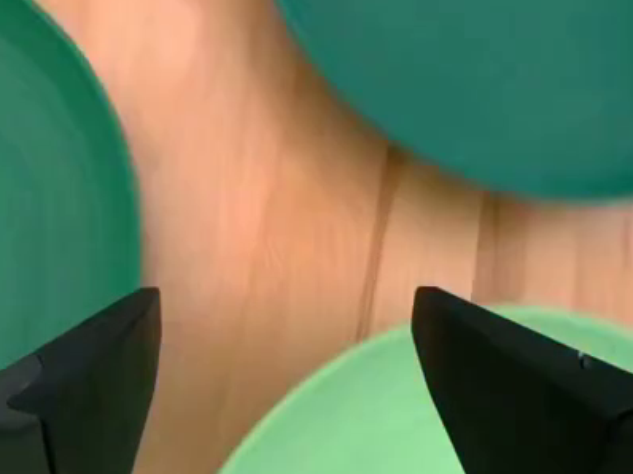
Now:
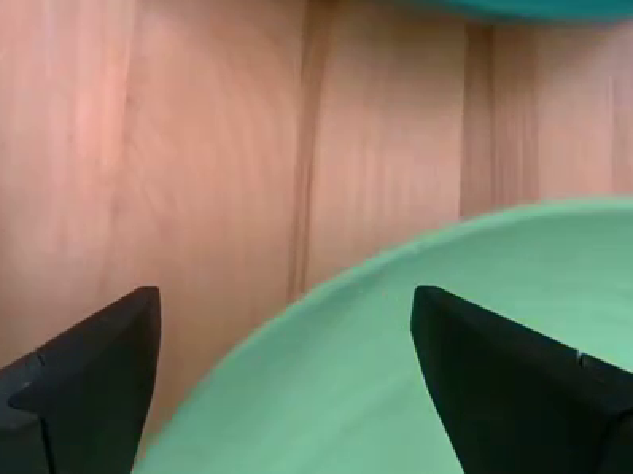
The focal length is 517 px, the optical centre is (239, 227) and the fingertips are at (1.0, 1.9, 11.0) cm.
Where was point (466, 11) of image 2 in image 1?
[475, 183]
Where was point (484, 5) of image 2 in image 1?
[484, 179]
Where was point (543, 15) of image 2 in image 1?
[523, 190]
